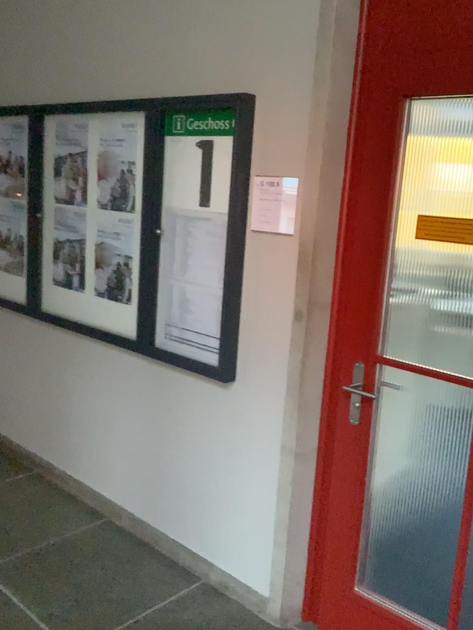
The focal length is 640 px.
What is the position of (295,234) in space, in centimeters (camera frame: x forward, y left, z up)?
(231, -21, 29)

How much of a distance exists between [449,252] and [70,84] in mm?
2159

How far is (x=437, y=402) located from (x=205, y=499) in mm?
1173

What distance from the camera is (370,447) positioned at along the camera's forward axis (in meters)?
2.31

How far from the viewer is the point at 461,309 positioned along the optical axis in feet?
6.53

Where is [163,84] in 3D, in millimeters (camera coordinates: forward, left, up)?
(2745, 317, 997)

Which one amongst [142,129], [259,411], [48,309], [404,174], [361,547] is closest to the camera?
[404,174]

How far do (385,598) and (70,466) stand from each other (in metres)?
1.91

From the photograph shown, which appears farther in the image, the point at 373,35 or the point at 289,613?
the point at 289,613

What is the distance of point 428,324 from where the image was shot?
2.10 meters

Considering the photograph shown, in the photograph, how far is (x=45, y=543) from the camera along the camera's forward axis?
2.96 meters

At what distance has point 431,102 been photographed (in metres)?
2.01

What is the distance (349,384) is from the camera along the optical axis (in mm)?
2261

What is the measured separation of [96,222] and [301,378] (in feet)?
4.66

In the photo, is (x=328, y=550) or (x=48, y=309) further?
(x=48, y=309)

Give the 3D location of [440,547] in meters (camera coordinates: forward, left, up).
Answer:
(2.13, -0.67, -0.76)

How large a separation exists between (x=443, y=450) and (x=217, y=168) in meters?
1.36

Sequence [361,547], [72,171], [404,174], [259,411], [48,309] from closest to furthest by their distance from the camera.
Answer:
[404,174] → [361,547] → [259,411] → [72,171] → [48,309]

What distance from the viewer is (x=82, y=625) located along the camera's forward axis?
2.46m

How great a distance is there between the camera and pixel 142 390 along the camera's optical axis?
120 inches

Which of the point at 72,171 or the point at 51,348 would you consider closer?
the point at 72,171

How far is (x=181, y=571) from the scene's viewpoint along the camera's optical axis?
9.25ft

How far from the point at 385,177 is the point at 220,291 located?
0.82 m
